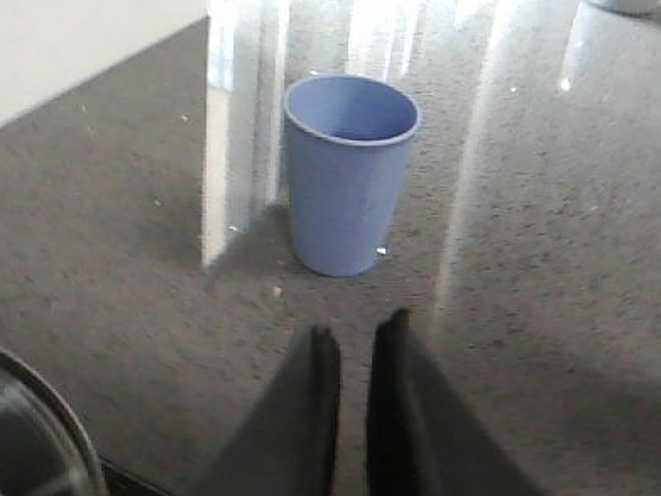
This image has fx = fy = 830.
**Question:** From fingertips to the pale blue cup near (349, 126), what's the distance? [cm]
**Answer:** 40.8

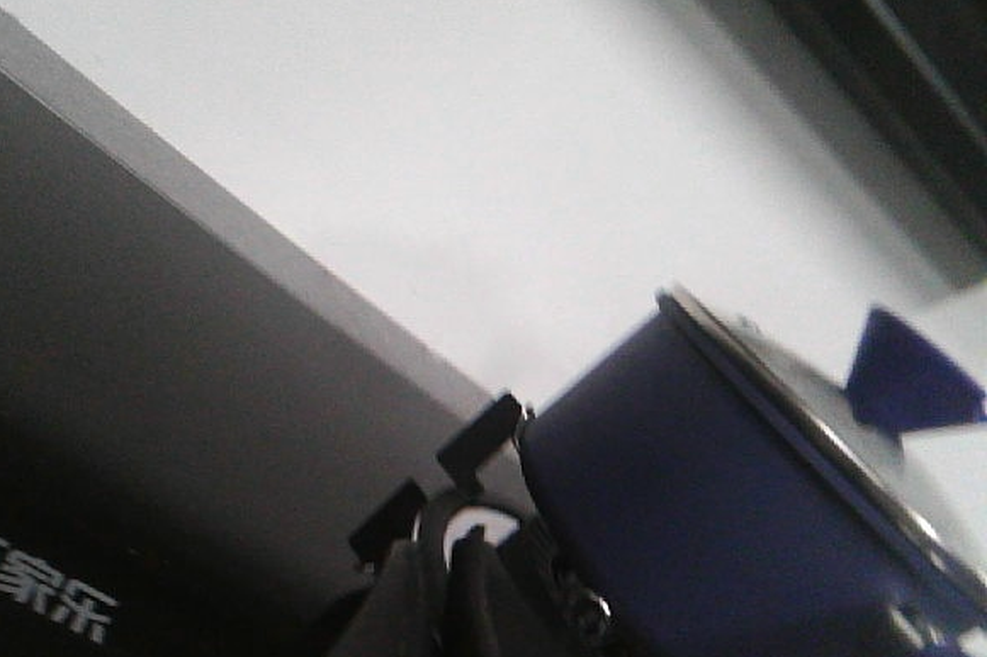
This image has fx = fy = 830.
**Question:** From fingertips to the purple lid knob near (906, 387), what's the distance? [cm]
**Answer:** 23.7

